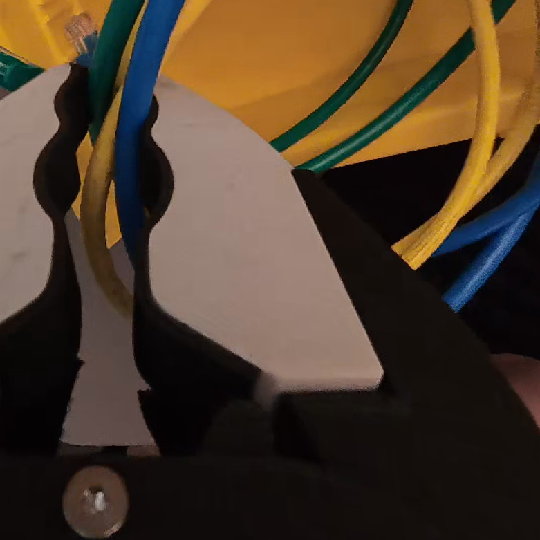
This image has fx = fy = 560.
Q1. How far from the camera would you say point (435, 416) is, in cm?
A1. 7.4 cm

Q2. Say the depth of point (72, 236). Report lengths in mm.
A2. 330 mm

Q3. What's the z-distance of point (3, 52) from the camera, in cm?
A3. 12.9 cm

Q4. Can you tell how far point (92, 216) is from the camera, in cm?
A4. 12.8 cm

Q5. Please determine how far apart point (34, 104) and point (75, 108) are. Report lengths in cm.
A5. 1.3 cm

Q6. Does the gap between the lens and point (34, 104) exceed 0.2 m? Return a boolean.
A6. false

